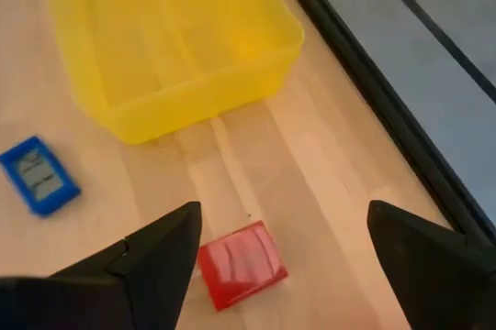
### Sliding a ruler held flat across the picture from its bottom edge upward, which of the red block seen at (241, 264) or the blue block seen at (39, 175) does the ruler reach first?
The red block

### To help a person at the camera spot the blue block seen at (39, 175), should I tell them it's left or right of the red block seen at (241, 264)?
Left

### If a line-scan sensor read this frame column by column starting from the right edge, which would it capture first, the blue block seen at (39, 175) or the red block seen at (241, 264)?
The red block

